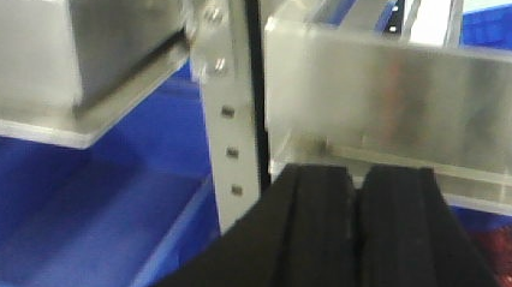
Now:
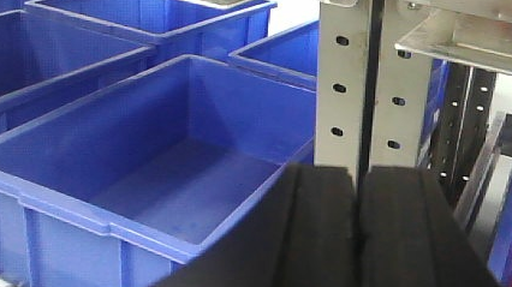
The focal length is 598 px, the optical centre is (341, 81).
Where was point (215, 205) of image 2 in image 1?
[137, 234]
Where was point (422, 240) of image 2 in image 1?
on the gripper
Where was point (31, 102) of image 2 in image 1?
out of view
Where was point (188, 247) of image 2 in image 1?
out of view
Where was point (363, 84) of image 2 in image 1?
[255, 154]
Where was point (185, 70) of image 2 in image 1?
hidden
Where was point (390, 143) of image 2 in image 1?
hidden
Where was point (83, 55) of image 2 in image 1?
out of view
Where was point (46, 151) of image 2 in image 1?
out of view
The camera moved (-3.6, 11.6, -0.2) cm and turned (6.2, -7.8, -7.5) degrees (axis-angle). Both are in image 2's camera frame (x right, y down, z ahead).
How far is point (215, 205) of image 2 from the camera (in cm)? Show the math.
Match in image 1: (137, 234)
Lens distortion: small
With the camera's turn undone = (137, 234) rotated by (-6.2, 7.8, 7.5) degrees = (197, 275)
Disparity in y = 275 - 205 = 70 px
Pixels from centre = 275 - 81 = 194 px
Depth = (focal length * move down - pixels from centre * move ahead) / disparity = (598 * 11.6 - 194 * (-0.2)) / 70 = (6936.8 - (-38.8)) / 70 = 6975.6 / 70 = 99.7 cm
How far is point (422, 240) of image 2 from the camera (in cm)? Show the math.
Match in image 1: it moves with the camera, so can't triangulate
Depth ≈ 9.1 cm
